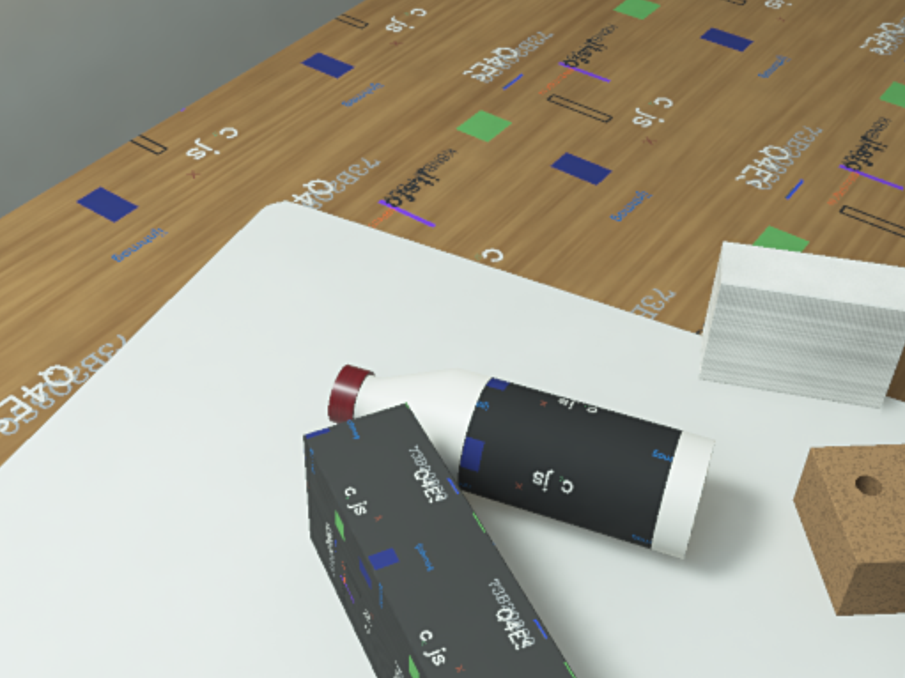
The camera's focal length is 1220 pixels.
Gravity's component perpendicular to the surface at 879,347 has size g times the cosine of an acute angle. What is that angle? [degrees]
~90 deg
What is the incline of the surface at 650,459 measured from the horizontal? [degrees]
~19 deg
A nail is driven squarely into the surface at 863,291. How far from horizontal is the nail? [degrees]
~90 deg
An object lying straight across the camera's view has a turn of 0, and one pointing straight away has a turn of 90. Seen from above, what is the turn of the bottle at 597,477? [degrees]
~20 deg
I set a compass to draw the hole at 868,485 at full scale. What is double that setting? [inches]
~0.5 inches
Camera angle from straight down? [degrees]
~47 deg
